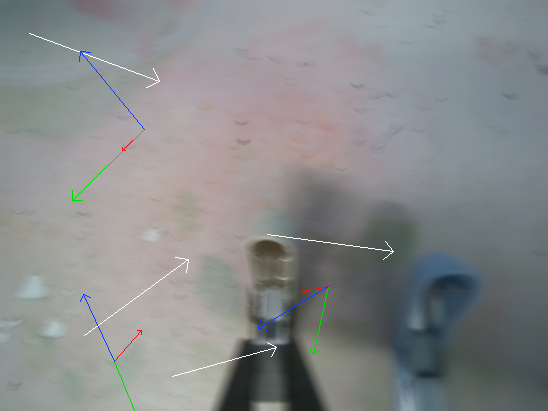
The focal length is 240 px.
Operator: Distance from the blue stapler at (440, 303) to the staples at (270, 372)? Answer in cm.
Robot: Approx. 10.6 centimetres
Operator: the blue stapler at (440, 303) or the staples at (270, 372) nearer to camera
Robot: The staples
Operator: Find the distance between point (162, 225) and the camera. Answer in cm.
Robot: Approx. 18.3 centimetres
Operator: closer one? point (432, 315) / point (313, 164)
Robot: Point (432, 315)
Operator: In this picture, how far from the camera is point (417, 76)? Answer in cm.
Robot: Approx. 19.4 centimetres
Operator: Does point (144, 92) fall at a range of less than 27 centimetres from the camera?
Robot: Yes
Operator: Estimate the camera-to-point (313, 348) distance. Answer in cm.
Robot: Approx. 15.8 centimetres
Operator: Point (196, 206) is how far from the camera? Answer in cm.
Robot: Approx. 18.5 centimetres
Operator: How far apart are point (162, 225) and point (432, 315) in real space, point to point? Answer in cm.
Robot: Approx. 18.3 centimetres
